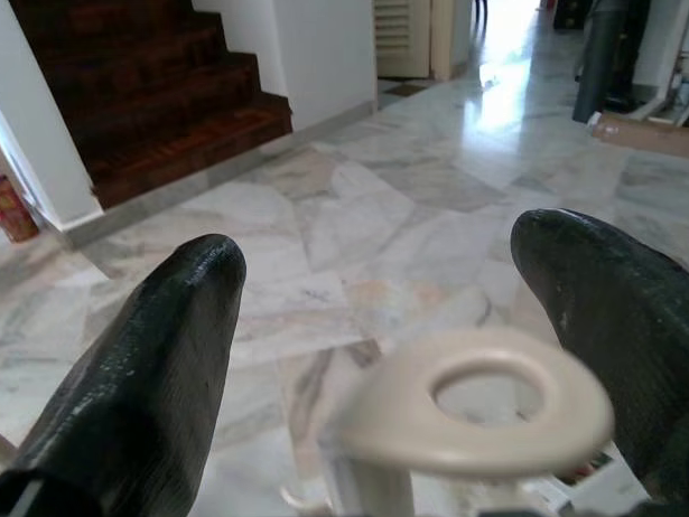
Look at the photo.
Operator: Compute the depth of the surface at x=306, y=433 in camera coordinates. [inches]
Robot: Around 34.8 in
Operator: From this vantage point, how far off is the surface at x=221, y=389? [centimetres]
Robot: Around 8.5 cm
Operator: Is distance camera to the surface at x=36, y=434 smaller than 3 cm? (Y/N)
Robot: N
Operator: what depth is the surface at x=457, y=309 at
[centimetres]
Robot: Around 110.9 cm
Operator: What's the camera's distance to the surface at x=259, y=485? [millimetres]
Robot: Around 816 mm
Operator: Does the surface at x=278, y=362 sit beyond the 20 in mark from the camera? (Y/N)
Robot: Y
